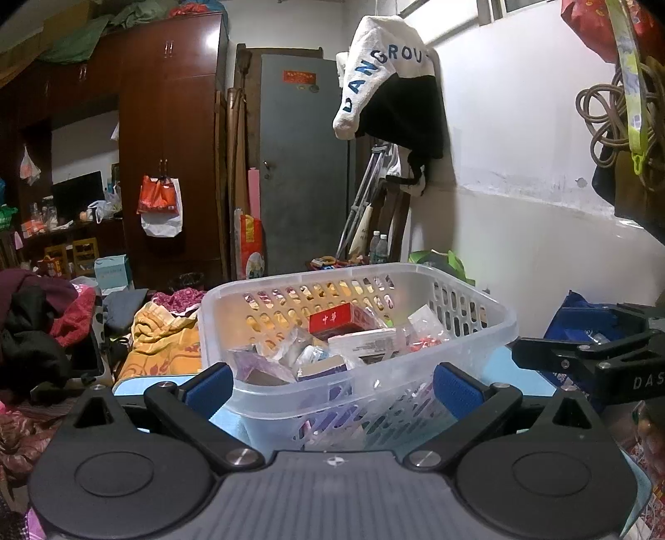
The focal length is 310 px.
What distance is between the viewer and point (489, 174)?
944 mm

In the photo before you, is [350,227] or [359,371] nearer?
[359,371]

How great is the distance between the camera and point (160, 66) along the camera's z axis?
1.564 metres

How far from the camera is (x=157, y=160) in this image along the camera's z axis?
1871mm

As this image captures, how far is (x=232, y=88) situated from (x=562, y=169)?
8.373 ft

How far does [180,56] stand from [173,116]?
19.80 inches

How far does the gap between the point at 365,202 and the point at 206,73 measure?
154.4cm

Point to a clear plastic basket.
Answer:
[470, 328]

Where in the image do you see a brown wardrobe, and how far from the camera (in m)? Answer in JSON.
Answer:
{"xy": [171, 137], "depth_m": 1.833}

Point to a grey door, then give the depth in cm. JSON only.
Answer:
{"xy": [304, 166], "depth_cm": 248.1}

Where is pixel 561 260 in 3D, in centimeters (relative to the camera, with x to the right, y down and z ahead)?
(63.6, -9.4, 68.8)

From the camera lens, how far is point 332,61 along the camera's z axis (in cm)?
213.7

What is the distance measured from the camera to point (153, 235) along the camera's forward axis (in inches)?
78.73

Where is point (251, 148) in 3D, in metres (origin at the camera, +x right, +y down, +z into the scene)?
(-0.695, -1.247, 2.376)

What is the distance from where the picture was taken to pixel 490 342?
0.792ft

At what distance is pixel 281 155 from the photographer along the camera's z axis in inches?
94.27

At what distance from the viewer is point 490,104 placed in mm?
842

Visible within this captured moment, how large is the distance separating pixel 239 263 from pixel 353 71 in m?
1.844

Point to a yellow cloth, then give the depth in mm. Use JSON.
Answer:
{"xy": [162, 345], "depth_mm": 918}

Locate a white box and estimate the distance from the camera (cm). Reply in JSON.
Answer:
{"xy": [366, 345], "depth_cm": 30.2}

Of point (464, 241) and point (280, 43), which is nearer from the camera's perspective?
point (464, 241)

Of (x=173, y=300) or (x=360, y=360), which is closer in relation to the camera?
(x=360, y=360)

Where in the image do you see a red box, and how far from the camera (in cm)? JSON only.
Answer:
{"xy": [331, 318], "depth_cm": 33.5}
